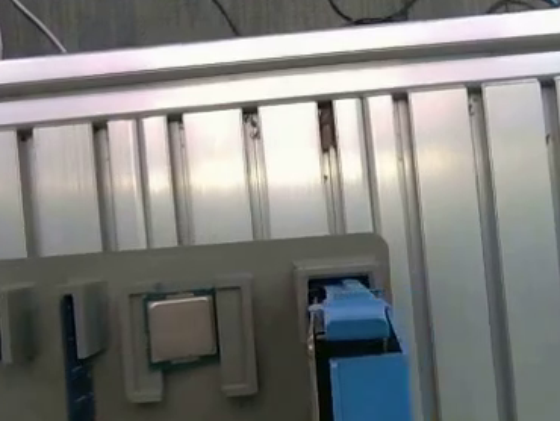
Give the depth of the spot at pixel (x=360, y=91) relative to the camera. It's roughly 319 mm from the lens.
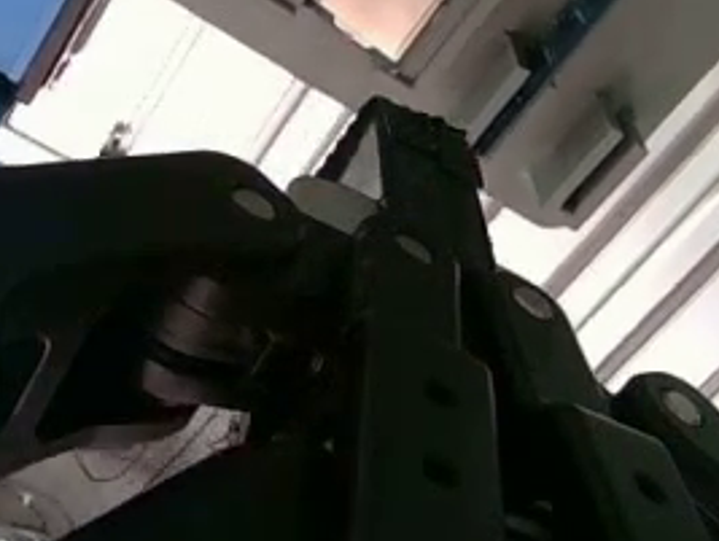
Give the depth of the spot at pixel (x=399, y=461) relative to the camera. It's roughly 83 mm from the lens.
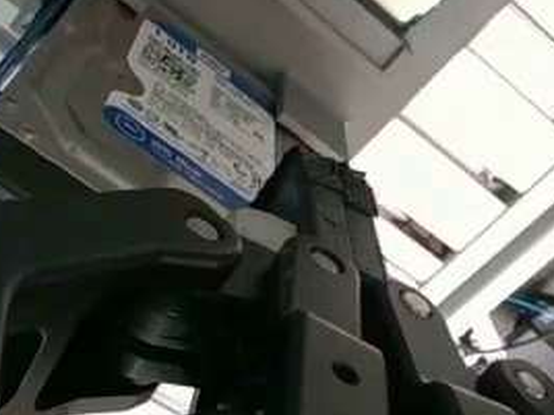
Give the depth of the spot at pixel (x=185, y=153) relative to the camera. It's roughly 233 mm from the lens.
